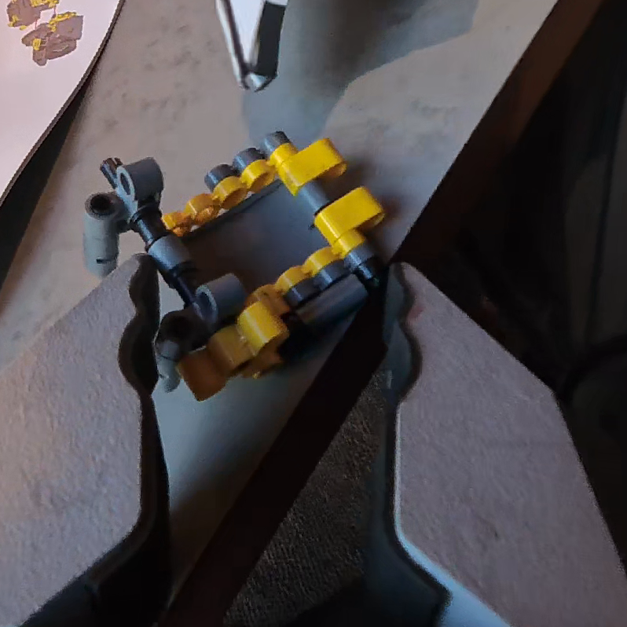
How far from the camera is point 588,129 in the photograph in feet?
0.862

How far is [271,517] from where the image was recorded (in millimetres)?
143

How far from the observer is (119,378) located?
9.4cm

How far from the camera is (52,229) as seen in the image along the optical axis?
0.184m

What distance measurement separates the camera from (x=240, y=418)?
142 millimetres
